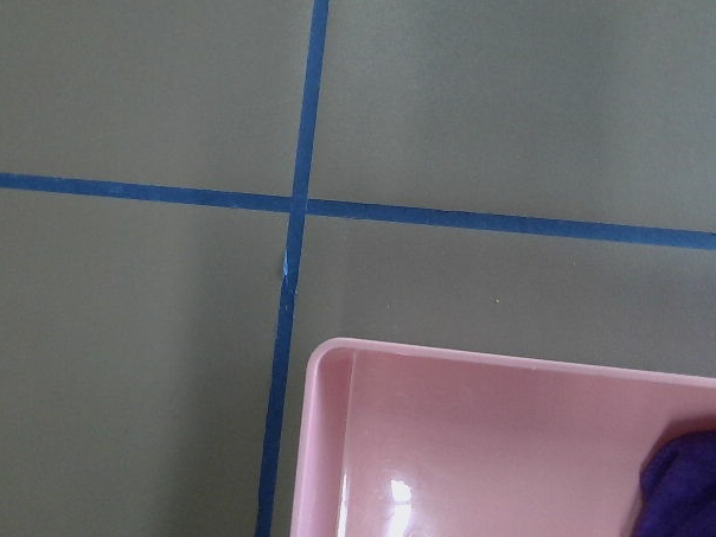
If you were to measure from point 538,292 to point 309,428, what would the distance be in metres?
0.169

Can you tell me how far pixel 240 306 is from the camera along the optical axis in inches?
13.60

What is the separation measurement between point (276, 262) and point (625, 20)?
262mm

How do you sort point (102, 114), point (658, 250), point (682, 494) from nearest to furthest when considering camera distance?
point (682, 494), point (658, 250), point (102, 114)

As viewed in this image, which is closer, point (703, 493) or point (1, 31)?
point (703, 493)

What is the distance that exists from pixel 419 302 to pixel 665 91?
0.646ft

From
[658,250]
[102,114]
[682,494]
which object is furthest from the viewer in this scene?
[102,114]

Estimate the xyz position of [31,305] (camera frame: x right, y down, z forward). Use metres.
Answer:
(-0.213, 0.024, 0.357)

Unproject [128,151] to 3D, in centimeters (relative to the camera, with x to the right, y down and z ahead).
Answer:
(-15.0, -7.7, 35.8)

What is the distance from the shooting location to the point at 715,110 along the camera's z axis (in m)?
0.328

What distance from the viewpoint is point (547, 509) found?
319 mm

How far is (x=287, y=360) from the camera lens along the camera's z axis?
1.119ft

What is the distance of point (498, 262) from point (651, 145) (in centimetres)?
11.6

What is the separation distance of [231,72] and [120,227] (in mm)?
123

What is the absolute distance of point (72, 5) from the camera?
1.206ft

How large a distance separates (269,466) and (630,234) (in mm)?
260

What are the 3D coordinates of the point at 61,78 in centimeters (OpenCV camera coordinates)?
(-19.9, -12.7, 36.5)

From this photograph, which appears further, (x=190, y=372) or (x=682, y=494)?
(x=190, y=372)

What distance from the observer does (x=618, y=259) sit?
328 mm

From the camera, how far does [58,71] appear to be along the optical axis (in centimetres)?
36.6

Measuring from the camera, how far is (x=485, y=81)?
34.1cm

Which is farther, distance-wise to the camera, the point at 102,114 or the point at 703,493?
the point at 102,114

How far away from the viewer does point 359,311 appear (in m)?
0.339
